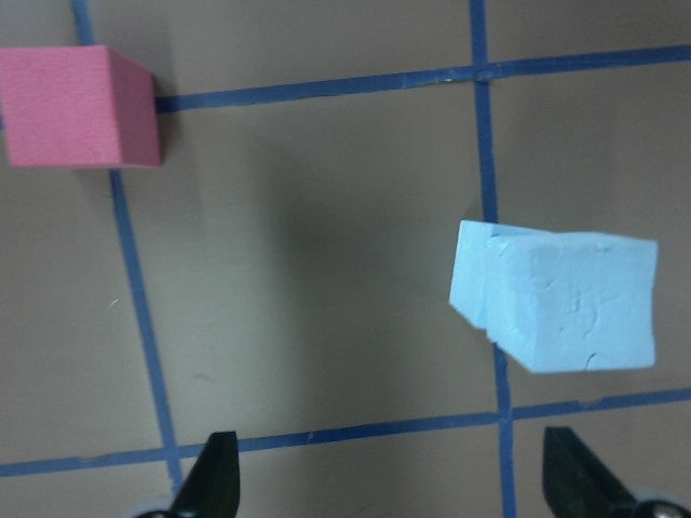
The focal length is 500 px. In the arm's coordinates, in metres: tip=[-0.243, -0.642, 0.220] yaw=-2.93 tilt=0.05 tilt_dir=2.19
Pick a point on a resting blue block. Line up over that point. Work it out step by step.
Resting blue block: pixel (563, 299)
Where the gripper would land: (359, 293)
Offset right in the picture: about 0.097 m
Offset up in the picture: about 0.024 m
Picture right, in the arm's axes = (cos(yaw), sin(yaw)) = (cos(-2.93), sin(-2.93)) = (-0.978, -0.210)
Picture up, in the arm's axes = (-sin(yaw), cos(yaw)) = (0.210, -0.978)
Move = offset right * picture right + offset up * picture up = 0.097 * (-0.978, -0.210) + 0.024 * (0.210, -0.978) = (-0.090, -0.044) m
Goal = tip + move = (-0.243, -0.642) + (-0.090, -0.044) = (-0.333, -0.686) m
Distance to move = sqrt((-0.090)^2 + (-0.044)^2) = 0.100 m
Lined up to begin with (within 0.02 m)? 0.100 >= 0.02, so no
